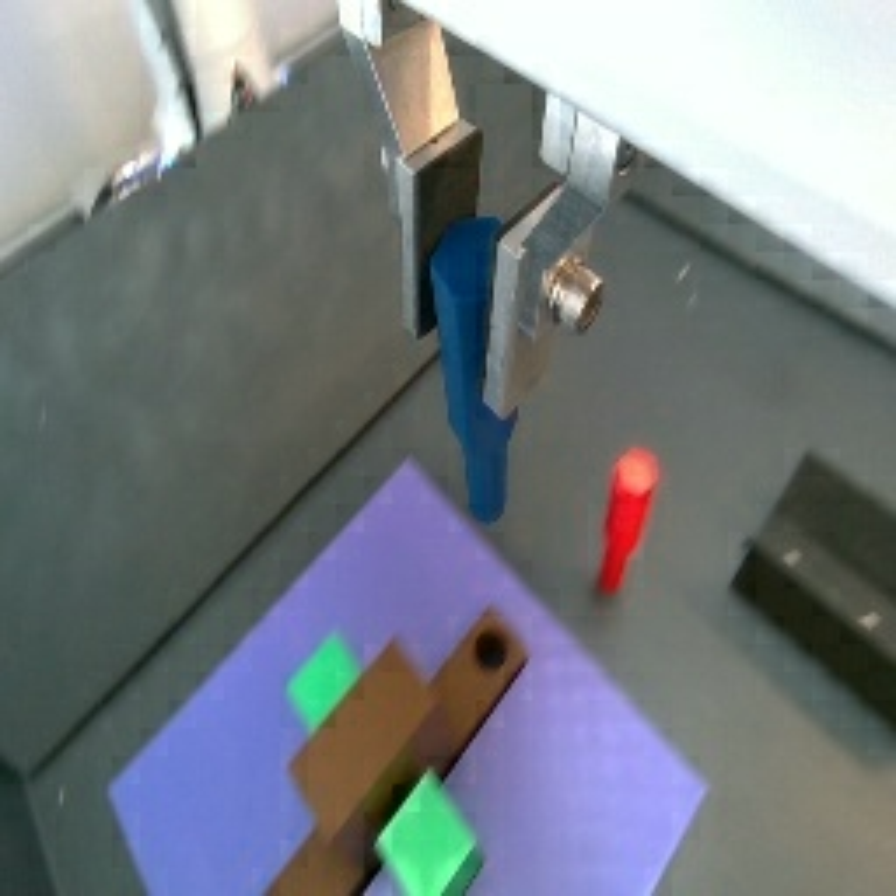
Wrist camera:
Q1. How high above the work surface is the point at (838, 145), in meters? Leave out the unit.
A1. 0.329

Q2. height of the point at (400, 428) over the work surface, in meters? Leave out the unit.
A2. 0.000

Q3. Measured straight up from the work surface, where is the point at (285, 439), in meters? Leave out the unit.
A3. 0.032

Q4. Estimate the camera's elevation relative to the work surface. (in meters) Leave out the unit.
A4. 0.364

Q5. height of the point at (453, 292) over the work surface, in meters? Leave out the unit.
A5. 0.270

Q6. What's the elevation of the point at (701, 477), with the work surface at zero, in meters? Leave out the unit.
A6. 0.000

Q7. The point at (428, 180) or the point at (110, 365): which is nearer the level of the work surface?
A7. point at (110, 365)

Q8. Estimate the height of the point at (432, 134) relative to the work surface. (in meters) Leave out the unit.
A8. 0.290

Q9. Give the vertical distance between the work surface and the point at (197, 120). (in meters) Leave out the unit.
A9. 0.117

